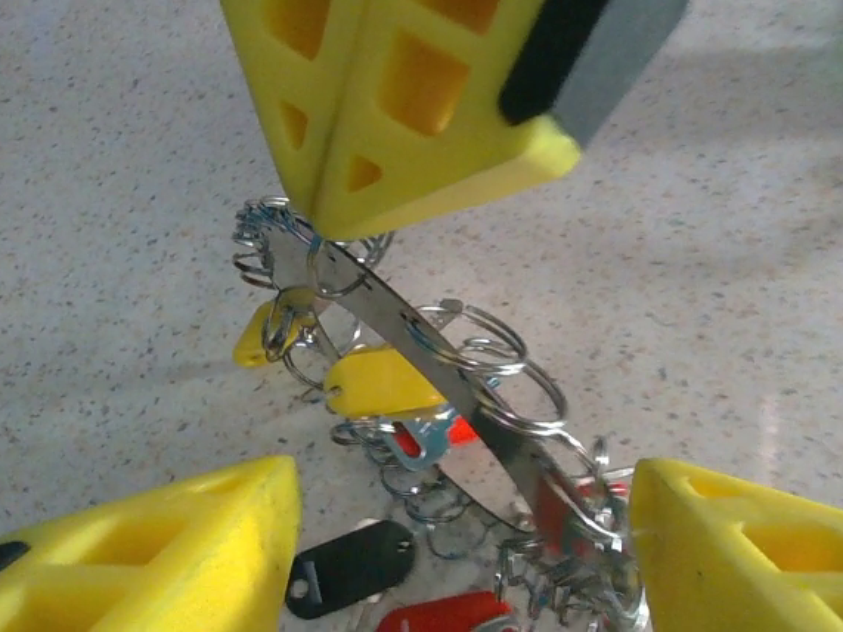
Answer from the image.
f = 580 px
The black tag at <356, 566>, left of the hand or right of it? left
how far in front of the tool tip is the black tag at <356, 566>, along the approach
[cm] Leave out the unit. 6.5
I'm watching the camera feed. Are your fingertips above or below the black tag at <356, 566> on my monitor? above
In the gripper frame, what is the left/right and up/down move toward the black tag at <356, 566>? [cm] 3.8 to the left, 11.0 down
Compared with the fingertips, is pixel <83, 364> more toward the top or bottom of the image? top
